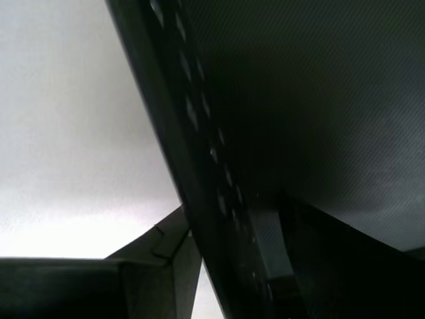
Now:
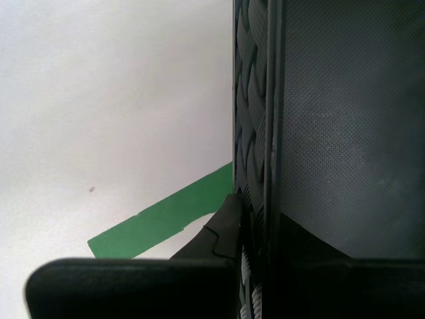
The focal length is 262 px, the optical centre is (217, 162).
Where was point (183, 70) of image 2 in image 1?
out of view
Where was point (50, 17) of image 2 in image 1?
out of view
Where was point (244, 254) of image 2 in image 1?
on the gripper
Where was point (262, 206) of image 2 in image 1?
on the gripper
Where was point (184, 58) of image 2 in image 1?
out of view
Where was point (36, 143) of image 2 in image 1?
out of view
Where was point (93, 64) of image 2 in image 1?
out of view
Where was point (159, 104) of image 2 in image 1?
out of view
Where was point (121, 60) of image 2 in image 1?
out of view
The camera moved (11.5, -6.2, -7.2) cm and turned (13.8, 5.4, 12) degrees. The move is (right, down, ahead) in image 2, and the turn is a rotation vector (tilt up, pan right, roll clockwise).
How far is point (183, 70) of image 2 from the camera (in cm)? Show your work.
In image 1: out of view, so can't triangulate
Depth by eye ≈ 18.5 cm
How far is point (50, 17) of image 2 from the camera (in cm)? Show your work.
In image 1: out of view, so can't triangulate
Depth by eye ≈ 17.5 cm
